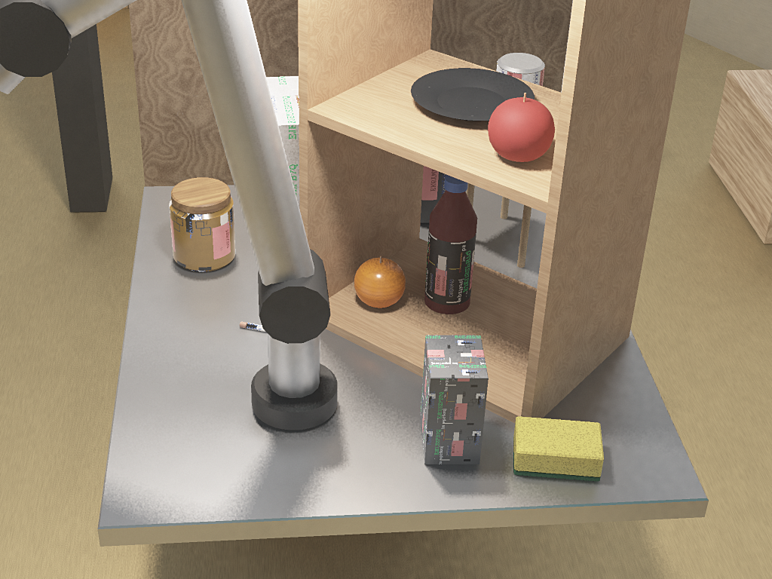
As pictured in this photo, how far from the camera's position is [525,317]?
1612 millimetres

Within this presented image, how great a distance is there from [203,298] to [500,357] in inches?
16.46

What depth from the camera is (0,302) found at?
2.661 meters

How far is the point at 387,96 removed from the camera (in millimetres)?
1477

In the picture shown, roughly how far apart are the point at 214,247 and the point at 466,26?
57.0 cm

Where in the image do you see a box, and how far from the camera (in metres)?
(453, 399), 1.330 metres

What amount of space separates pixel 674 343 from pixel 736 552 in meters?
0.615

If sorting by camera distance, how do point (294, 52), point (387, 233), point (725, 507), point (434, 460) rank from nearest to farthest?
point (434, 460) < point (387, 233) < point (294, 52) < point (725, 507)

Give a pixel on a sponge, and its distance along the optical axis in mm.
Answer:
[558,448], 1359 mm

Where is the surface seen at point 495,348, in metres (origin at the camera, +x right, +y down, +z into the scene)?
(0.142, 0.076, 1.550)

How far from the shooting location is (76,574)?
201.7cm

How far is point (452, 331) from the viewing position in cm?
157.9

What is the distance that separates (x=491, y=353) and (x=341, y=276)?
0.240 metres

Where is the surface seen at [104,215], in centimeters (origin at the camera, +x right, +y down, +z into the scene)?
(-70.0, -18.5, 298.7)

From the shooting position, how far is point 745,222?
3.063 m

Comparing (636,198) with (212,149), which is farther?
(212,149)

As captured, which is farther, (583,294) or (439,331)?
(439,331)

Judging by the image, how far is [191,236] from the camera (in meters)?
1.662

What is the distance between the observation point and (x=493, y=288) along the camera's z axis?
5.467ft
